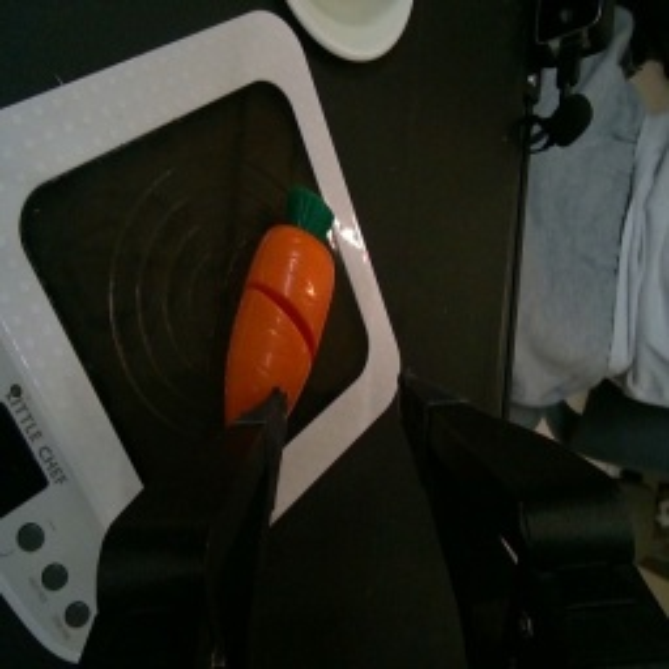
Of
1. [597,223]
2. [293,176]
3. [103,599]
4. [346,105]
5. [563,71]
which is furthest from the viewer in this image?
[597,223]

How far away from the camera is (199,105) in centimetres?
16.5

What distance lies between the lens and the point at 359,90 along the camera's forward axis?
0.24 m

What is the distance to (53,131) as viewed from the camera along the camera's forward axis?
0.14 meters

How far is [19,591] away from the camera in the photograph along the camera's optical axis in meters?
0.14

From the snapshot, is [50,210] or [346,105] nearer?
[50,210]

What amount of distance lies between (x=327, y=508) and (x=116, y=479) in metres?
0.13

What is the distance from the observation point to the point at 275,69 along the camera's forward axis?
0.591 ft

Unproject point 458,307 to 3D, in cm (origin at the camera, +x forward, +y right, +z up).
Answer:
(29.3, 8.8, 1.6)

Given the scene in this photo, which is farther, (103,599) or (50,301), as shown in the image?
(50,301)

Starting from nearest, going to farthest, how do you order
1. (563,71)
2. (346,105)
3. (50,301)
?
(50,301)
(346,105)
(563,71)

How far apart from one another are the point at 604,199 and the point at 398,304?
441 millimetres

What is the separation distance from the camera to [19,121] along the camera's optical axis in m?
0.14

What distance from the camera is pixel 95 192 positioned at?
153 millimetres

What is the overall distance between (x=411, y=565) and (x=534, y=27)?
31.5 cm

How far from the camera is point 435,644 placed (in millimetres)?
296

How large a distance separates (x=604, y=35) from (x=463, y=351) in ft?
0.65

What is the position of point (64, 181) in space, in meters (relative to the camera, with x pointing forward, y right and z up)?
(0.147, -0.099, 0.043)

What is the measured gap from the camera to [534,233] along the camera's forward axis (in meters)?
0.48

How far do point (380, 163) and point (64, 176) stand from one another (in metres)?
0.17

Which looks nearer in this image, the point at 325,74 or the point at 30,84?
the point at 30,84

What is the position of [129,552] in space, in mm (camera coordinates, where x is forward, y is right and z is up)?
(70, -35, -28)

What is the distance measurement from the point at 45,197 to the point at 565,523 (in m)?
0.17
